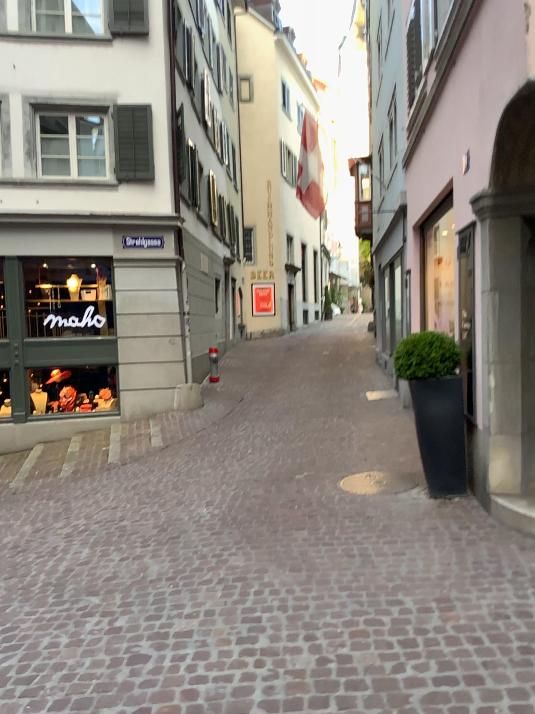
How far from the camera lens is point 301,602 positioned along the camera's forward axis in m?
3.04

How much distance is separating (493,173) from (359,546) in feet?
8.88

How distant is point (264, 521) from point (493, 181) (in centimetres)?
296

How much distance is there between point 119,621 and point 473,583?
6.09ft

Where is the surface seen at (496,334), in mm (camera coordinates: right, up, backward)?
(1652, 104, -4242)

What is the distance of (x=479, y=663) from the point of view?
92.7 inches

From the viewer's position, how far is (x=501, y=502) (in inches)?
162

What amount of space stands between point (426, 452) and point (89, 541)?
2704 millimetres

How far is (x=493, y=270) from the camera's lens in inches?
166

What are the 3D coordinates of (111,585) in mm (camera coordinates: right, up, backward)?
(-930, -1419, -3541)

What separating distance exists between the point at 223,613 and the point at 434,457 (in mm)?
2398

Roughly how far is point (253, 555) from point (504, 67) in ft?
13.6

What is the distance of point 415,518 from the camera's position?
165 inches

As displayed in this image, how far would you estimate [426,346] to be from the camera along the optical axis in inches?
191

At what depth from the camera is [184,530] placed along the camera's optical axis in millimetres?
4422

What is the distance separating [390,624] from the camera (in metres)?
2.73

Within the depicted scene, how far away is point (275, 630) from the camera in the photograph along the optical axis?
2.78 metres

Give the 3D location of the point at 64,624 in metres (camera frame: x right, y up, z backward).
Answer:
(-1.06, -1.44, -3.09)
